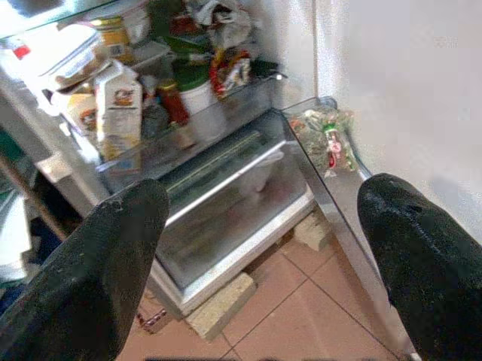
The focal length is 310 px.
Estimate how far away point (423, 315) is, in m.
0.07
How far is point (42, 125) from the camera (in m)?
0.40
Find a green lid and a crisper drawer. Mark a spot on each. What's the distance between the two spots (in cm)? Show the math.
Green lid: pixel (190, 78), depth ≈ 65.6 cm
Crisper drawer: pixel (216, 188), depth ≈ 65.6 cm
Gap across the image ≈ 24.2 cm
Depth gap = 65.6 − 65.6 = 0.0 cm
Distance = √(gap across the image² + depth gap²) = √(24.2² + 0.0²) = 24.2 cm
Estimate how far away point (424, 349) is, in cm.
6.8
